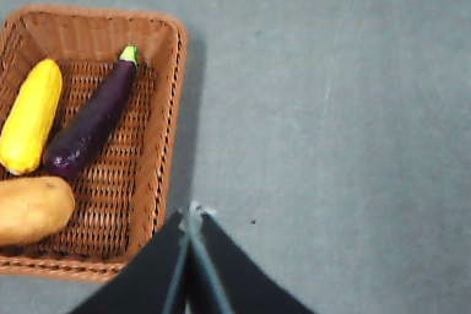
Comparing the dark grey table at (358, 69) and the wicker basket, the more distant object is the dark grey table.
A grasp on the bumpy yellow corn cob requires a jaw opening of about four centimetres.
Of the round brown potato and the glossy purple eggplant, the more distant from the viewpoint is the glossy purple eggplant.
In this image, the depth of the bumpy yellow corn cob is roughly fifty-two centimetres.
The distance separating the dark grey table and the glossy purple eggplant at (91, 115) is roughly thirty-one centimetres.
